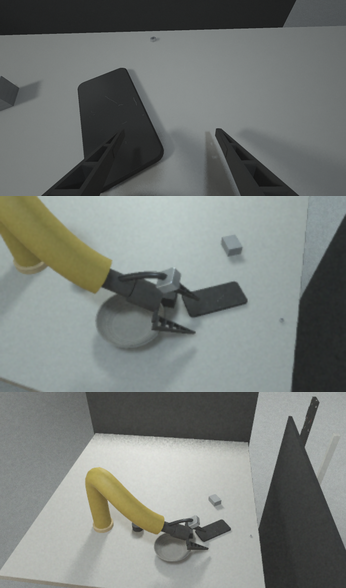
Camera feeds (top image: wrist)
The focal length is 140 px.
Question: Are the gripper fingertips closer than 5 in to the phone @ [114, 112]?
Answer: Yes.

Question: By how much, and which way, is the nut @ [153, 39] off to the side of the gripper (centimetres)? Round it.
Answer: left: 3

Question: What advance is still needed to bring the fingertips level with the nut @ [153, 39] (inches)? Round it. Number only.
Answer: 7

